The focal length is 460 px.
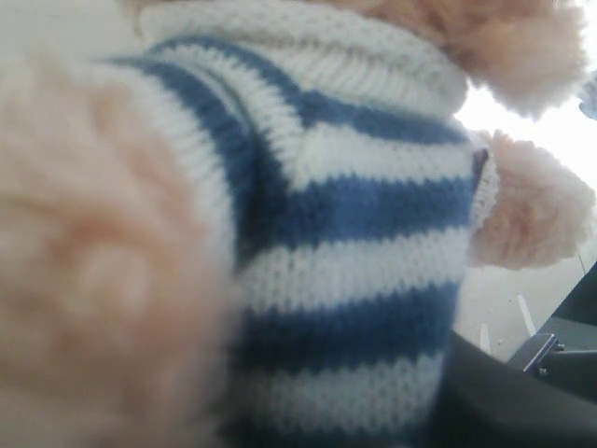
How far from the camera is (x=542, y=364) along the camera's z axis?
503 mm

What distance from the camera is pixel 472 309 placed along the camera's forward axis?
1.635 ft

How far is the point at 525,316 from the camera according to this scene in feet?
1.888

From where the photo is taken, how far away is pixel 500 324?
529mm

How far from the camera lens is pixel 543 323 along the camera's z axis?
609 millimetres
